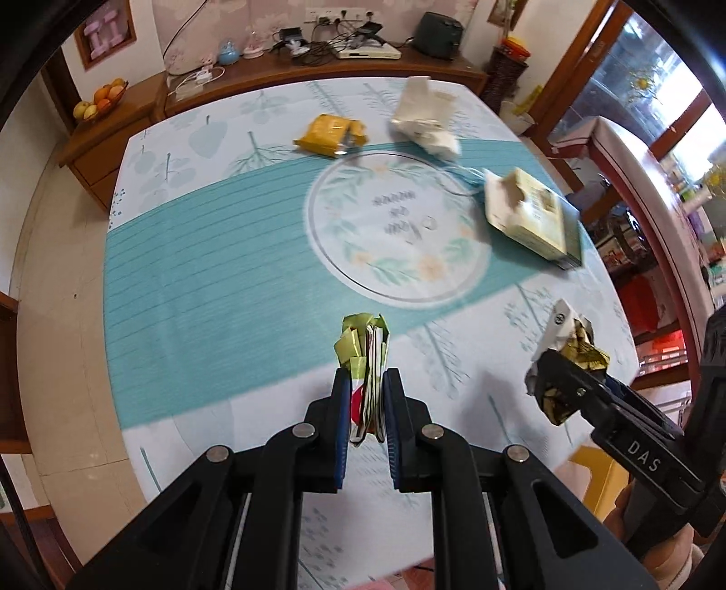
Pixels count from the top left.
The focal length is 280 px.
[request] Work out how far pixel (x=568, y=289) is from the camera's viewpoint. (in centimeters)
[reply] Estimated at 29.0 cm.
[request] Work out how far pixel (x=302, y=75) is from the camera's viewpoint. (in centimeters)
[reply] Estimated at 88.4 cm.
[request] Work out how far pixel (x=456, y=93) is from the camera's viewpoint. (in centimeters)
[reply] Estimated at 41.4 cm.
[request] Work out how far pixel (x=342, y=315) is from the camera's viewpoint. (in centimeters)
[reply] Estimated at 23.7 cm.
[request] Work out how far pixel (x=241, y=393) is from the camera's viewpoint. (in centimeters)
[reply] Estimated at 20.4 cm.
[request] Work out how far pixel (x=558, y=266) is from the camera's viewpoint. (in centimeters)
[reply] Estimated at 29.9 cm.
